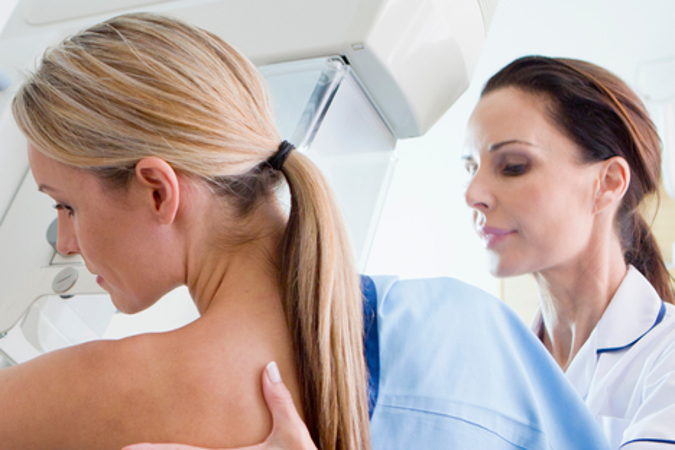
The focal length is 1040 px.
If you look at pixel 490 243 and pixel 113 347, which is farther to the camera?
pixel 490 243

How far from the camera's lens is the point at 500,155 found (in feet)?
4.10

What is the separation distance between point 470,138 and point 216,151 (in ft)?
1.77

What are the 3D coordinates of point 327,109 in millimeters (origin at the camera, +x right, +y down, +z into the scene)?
(-13, -128, 1183)

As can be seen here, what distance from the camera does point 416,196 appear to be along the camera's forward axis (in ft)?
9.88

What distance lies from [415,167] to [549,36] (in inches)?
19.4

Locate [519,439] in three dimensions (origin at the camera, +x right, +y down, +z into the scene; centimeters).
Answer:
(15, 17, 86)

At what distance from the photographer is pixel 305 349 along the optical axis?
0.79 m

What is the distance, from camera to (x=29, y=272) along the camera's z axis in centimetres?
112

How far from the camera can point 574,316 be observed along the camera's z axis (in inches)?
50.6

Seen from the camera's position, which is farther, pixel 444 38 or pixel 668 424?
pixel 444 38

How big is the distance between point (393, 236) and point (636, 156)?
1.77 m

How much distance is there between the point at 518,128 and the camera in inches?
49.0

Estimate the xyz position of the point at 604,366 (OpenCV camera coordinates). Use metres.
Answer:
(0.29, 0.15, 1.17)

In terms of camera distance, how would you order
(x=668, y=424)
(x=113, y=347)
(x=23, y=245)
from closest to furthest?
1. (x=113, y=347)
2. (x=668, y=424)
3. (x=23, y=245)

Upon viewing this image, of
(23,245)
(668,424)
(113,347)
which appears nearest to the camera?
(113,347)

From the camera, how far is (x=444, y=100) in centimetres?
134

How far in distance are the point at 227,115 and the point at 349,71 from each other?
1.19 feet

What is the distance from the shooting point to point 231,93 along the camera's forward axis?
0.85 metres

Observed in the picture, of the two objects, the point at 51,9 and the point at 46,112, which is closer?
the point at 46,112

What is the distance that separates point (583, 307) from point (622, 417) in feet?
0.57

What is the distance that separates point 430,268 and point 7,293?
6.45ft

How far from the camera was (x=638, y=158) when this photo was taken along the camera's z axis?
4.15ft
